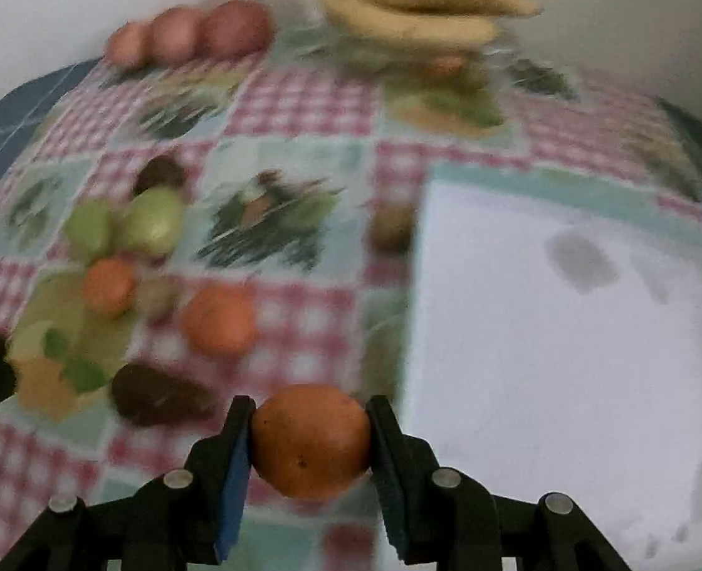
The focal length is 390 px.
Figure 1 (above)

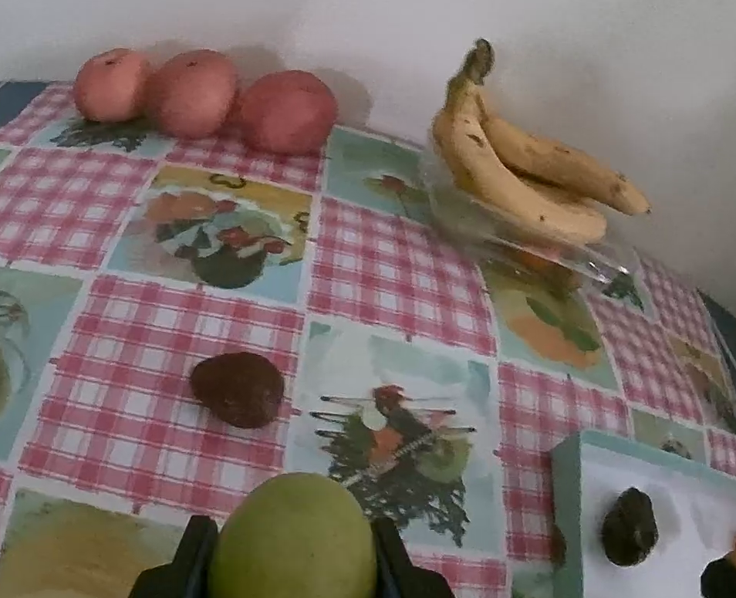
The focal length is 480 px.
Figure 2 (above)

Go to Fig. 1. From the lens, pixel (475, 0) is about 11.0in away.
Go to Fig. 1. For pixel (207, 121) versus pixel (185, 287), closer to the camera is pixel (185, 287).
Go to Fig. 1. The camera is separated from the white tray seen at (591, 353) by 7.7in.
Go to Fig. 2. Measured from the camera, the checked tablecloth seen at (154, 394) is 8.3in away.
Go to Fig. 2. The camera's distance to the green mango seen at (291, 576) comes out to 3.2in.
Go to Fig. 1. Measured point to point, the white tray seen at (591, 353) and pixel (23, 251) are 17.0in apart.
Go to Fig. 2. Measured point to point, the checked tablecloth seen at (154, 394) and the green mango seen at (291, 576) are 6.3in apart.
